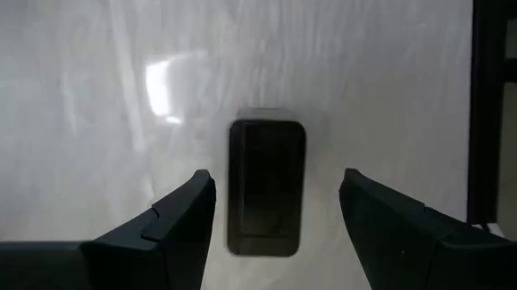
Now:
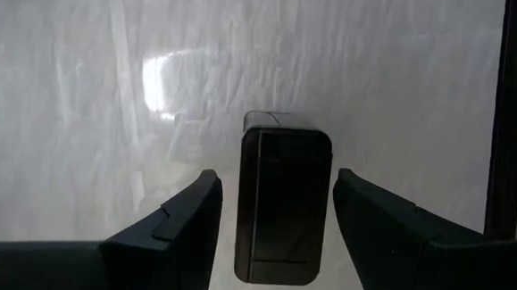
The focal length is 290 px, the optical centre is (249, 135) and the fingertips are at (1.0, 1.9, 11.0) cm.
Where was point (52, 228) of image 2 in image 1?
[67, 226]
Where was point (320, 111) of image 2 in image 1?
[304, 107]
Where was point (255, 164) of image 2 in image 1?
[240, 152]
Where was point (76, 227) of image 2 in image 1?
[90, 223]
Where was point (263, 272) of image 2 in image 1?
[251, 246]
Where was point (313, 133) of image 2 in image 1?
[290, 123]
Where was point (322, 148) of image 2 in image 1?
[298, 136]
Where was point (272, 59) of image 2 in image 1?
[258, 61]
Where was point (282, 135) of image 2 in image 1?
[263, 126]
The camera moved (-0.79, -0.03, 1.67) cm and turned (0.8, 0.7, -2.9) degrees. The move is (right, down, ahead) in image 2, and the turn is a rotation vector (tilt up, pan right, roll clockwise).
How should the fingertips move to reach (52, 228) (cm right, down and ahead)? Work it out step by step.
Same point in image 1: (67, 226)
Lens distortion: small
Corrected for the turn = (67, 226) rotated by (-0.8, -0.7, 2.9) degrees = (57, 222)
Parallax in y = 222 - 228 = -6 px, too small to triangulate
Estimated depth ≈ 19.1 cm
Right of the camera ≈ -13.2 cm
Down from the camera ≈ 6.2 cm
Offset = (right, down, depth) - fingertips = (-13.2, 6.2, 19.1) - (1.0, 1.9, 11.0) = (-14.2, 4.3, 8.1) cm
Is that point where the fingertips would close? no
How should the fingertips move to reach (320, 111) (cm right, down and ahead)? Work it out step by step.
Same point in image 1: (304, 107)
Lens distortion: small
Corrected for the turn = (304, 107) rotated by (-0.8, -0.7, 2.9) degrees = (302, 114)
Parallax in x = 302 - 320 = -18 px
Pixels from centre = 302 - 249 = 53 px
Depth = (focal length * move right - pixels from centre * move ahead) / parallax = (290 * (-0.79) - 53 * 1.67) / (-18) = (-229.1 - 88.51) / (-18) = -317.61 / (-18) = 17.6 cm
Right of the camera = (x - centre x) * depth / focal length = (320 - 249) * 17.6 / 290 = 4.3 cm
Down from the camera = (y - centre y) * depth / focal length = (111 - 135) * 17.6 / 290 = -1.5 cm
Offset = (right, down, depth) - fingertips = (4.3, -1.5, 17.6) - (1.0, 1.9, 11.0) = (3.3, -3.4, 6.6) cm
Is that point where the fingertips would close? no
